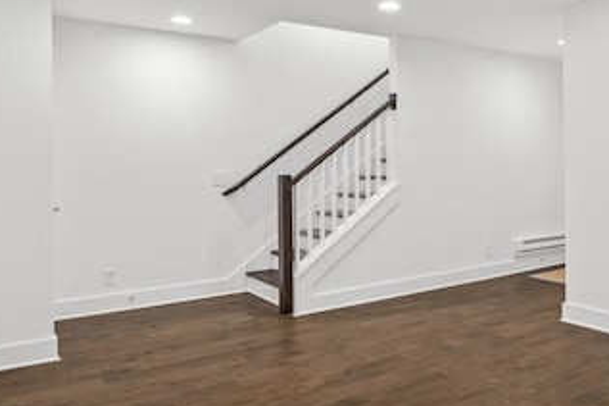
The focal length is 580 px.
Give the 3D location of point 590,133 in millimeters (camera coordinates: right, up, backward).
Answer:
(2151, 515, -4038)

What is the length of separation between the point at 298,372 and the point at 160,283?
93.8 inches

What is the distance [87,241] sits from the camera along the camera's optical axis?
5379 mm

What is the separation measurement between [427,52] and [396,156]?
109 cm

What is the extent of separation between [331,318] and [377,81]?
2770mm

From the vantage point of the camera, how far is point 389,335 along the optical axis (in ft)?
13.9

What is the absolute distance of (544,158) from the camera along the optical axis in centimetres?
633

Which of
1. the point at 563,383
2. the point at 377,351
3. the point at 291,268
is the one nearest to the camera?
the point at 563,383

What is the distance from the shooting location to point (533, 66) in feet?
20.3

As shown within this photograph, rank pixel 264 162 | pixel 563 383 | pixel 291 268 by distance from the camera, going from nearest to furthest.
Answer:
1. pixel 563 383
2. pixel 291 268
3. pixel 264 162

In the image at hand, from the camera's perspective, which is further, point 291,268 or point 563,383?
point 291,268

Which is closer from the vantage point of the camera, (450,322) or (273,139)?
(450,322)

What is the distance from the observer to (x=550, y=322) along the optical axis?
432cm

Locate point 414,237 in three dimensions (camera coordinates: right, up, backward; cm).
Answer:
(107, -33, -552)

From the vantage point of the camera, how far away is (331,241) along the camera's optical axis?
513 centimetres

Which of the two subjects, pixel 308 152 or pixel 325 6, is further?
pixel 308 152

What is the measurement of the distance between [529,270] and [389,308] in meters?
2.15

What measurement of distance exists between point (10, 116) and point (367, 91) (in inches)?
137

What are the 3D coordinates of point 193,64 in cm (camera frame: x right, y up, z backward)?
(-100, 131, -570)

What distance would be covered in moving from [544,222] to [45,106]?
5.03m

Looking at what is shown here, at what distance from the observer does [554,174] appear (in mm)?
6421

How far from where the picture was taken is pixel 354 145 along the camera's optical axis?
18.1ft

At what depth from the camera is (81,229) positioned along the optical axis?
17.6 ft
